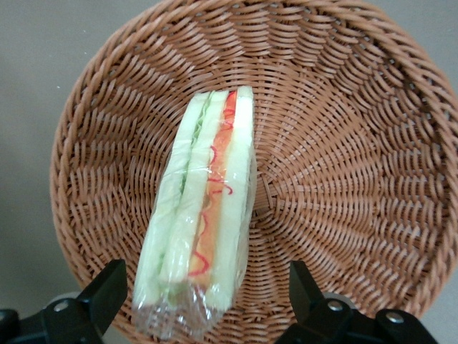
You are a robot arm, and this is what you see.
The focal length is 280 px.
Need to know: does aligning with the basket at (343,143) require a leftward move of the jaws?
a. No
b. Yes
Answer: a.
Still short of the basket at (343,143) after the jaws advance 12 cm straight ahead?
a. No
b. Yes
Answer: a.
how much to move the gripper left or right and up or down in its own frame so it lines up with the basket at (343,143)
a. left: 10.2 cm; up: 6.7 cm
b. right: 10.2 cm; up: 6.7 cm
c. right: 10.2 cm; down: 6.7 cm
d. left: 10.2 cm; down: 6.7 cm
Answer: b.
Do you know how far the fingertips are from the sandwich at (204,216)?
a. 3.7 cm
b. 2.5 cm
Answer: a.
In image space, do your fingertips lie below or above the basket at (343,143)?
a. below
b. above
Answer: a.
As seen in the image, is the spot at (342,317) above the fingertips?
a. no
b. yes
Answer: a.
